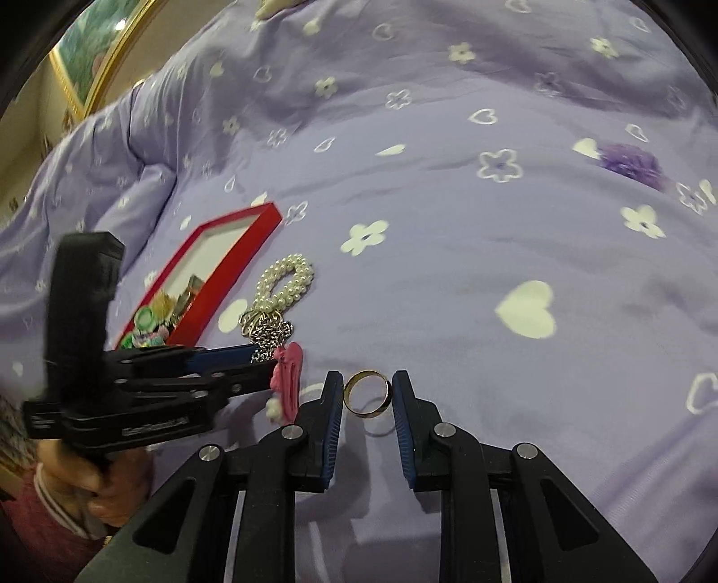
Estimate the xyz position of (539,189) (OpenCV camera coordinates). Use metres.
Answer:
(0.147, -0.099, 0.183)

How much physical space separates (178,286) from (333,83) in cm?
43.6

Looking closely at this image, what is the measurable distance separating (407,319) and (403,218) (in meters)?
0.10

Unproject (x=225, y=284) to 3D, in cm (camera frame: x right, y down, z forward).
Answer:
(-15.1, -2.5, 27.1)

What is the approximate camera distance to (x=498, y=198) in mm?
196

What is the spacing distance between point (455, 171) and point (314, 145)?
27.2 centimetres

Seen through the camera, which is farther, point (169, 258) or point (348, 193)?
point (169, 258)

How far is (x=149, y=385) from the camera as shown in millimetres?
110

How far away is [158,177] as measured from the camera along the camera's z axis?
1.951 ft

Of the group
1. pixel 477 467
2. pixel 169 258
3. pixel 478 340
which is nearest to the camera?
pixel 477 467

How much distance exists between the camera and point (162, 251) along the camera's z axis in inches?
19.26

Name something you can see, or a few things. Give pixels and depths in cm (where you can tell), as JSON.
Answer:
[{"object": "pink clip", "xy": [287, 381], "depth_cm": 16.3}, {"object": "gold ring", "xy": [368, 393]}]

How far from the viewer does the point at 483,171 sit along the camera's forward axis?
0.720 ft

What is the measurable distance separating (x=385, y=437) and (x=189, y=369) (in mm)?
143

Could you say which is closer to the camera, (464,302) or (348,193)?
(464,302)

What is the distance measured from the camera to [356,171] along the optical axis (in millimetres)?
308

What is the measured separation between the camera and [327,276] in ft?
0.73

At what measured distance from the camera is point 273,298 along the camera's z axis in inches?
8.71
